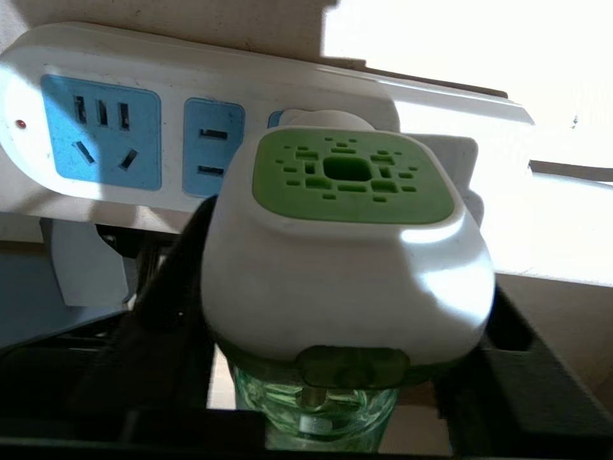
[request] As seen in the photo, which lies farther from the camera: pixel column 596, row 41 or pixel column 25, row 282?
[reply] pixel column 25, row 282
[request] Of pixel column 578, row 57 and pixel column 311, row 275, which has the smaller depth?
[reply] pixel column 311, row 275
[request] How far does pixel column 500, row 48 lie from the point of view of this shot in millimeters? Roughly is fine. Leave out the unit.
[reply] 136
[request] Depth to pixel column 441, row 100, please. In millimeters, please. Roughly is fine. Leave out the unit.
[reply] 132
